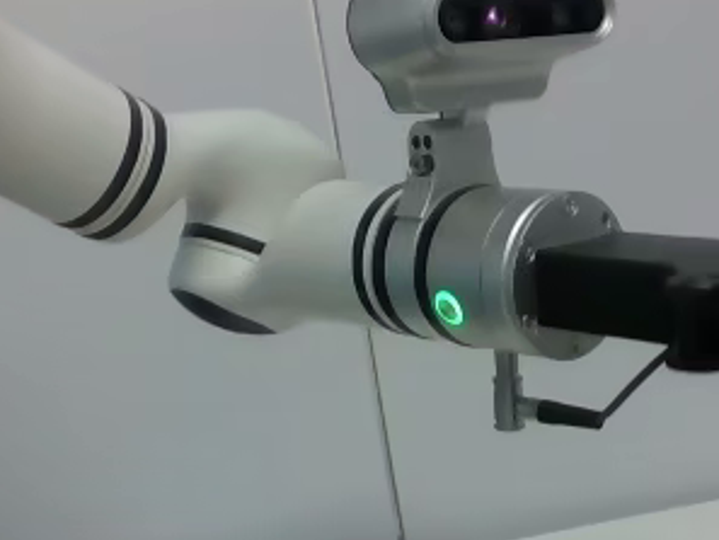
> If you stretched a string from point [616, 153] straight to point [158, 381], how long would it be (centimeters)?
It's about 29.8 cm.
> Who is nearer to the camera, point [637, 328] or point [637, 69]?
Point [637, 328] is in front.
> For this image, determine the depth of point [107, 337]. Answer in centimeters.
It's about 84.3 cm away.
